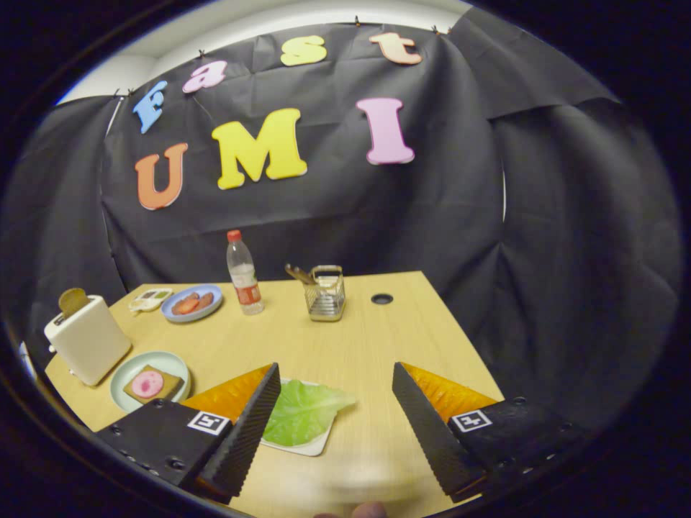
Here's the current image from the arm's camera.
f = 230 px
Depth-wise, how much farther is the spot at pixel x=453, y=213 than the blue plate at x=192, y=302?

~7.9 inches

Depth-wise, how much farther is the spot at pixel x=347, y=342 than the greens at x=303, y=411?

~7.0 inches

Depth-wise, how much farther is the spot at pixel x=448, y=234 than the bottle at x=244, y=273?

~11.2 inches

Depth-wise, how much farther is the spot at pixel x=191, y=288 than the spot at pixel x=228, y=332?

~7.6 inches

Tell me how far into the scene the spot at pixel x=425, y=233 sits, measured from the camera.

~31.4 inches

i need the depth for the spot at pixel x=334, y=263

~33.4 inches

